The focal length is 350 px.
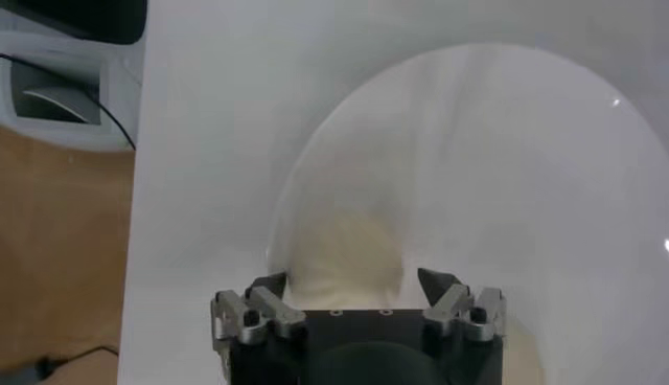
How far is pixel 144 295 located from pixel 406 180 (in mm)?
203

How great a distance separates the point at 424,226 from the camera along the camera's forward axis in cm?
25.5

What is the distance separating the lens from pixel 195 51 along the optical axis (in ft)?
0.772

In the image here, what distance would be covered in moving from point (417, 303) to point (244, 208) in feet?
0.499

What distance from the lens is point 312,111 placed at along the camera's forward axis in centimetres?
24.6

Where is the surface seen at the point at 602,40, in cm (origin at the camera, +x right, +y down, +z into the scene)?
(20.6, -12.3, 26.4)

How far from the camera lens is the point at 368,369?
12.5 cm

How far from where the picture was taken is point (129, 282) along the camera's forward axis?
240mm

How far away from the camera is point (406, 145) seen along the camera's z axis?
0.810 feet

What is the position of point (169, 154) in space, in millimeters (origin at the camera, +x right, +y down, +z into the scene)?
(-116, -31, 237)

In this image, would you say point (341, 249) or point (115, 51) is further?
point (115, 51)

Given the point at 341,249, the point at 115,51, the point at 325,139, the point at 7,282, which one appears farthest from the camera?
the point at 7,282

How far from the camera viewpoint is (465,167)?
0.836 feet

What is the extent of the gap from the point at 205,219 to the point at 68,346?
1065 millimetres

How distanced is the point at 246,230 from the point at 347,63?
14.0cm

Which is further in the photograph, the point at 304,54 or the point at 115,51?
the point at 115,51

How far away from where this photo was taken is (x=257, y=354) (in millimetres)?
138

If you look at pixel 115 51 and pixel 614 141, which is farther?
pixel 115 51

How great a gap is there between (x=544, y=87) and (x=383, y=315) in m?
0.204

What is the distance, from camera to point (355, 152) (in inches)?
9.46

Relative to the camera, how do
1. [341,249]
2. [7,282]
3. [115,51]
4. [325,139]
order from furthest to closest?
1. [7,282]
2. [115,51]
3. [341,249]
4. [325,139]

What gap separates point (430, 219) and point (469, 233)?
1.32 inches

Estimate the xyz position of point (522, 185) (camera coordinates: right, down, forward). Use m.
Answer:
(0.141, -0.010, 0.261)
